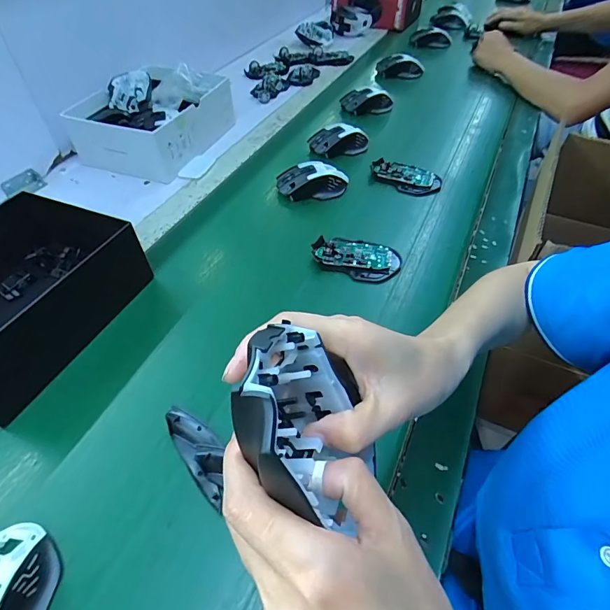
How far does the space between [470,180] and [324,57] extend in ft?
2.004

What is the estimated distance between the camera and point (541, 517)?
0.236m

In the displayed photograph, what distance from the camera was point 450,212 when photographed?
60.0cm

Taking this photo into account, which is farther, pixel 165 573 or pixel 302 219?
pixel 302 219

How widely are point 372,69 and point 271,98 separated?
26.8 centimetres

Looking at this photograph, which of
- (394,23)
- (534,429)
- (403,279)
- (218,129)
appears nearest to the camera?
(534,429)

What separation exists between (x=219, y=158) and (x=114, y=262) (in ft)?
1.096

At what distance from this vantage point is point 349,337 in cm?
20.3

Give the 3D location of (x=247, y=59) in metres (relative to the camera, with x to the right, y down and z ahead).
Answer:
(-0.146, -0.626, 1.011)

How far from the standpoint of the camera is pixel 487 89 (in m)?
0.853

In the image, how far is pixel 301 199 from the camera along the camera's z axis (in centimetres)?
61.7

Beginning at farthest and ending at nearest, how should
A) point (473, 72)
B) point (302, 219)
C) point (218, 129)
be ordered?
point (473, 72)
point (218, 129)
point (302, 219)

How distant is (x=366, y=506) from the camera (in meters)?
0.172

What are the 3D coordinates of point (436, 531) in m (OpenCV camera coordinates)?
(0.107, 0.183, 0.321)

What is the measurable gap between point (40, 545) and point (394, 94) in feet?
2.999

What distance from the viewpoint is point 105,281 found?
1.533ft

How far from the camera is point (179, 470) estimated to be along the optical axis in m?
0.353

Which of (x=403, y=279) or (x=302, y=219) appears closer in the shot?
(x=403, y=279)

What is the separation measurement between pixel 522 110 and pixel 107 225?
0.822m

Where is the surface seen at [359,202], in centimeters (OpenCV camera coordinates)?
(8.5, -16.1, 62.2)

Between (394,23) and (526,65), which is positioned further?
(394,23)

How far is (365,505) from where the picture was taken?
0.172 meters

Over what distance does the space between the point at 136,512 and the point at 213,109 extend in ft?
2.184
